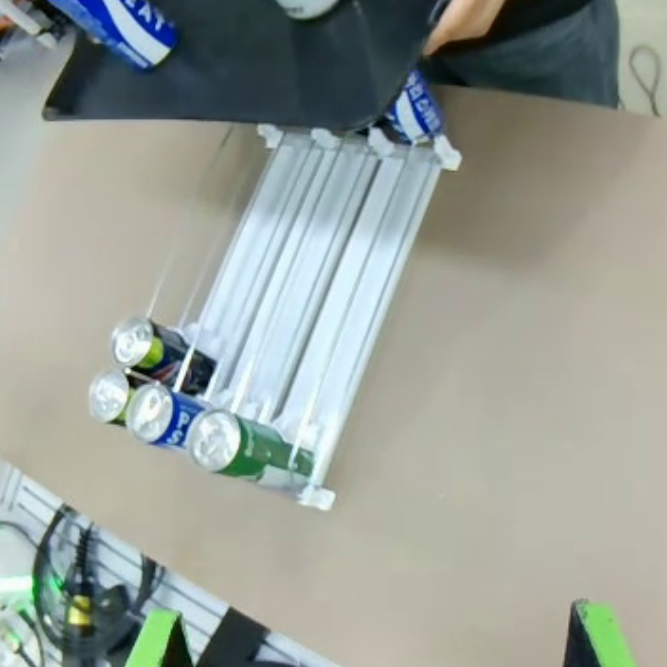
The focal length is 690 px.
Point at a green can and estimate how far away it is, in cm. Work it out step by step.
Position in the image: (234, 446)
Opposite edges: (243, 478), (258, 423)
Apparent span = √((258 - 243)² + (478 - 423)²) = 57 px
Real span ≈ 4.6 cm
Depth = focal length × real span / apparent span = 690 × 4.6 / 57 = 55.7 cm
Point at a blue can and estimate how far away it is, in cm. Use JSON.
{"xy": [415, 114], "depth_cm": 64.8}
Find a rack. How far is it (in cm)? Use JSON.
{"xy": [288, 313], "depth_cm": 69.9}
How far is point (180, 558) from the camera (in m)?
0.691
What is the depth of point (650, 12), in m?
1.616
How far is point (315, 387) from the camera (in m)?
0.665
